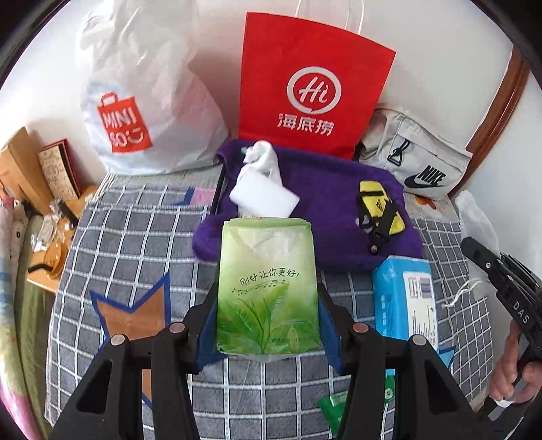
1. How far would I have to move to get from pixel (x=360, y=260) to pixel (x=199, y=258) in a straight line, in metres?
Approx. 0.211 metres.
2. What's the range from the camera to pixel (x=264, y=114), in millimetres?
Approx. 302 millimetres.
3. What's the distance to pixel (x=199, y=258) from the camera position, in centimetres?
Approx. 25.6 centimetres.
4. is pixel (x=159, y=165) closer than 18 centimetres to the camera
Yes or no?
No.
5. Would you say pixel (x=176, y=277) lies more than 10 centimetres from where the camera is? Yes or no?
Yes.
